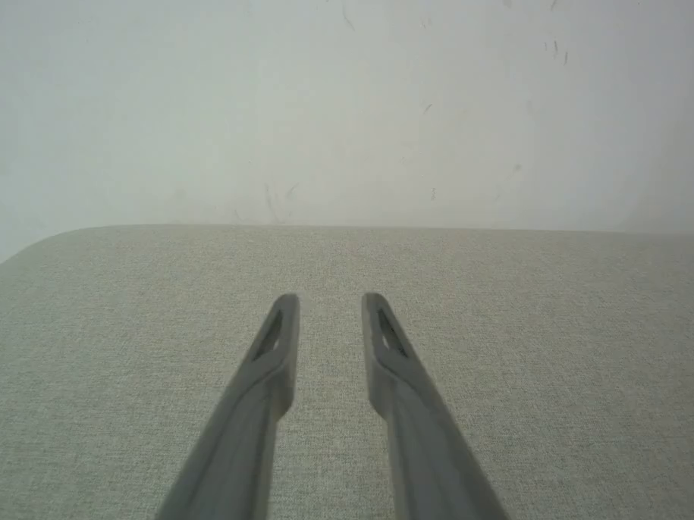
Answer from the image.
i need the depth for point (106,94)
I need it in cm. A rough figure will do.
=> Roughly 53 cm.
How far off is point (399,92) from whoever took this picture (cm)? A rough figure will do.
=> Roughly 53 cm.
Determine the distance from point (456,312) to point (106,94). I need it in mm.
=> Roughly 567 mm.
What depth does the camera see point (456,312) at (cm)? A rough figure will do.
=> Roughly 30 cm.
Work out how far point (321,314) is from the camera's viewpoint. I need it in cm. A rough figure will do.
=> Roughly 30 cm.
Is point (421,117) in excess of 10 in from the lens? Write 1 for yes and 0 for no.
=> 1
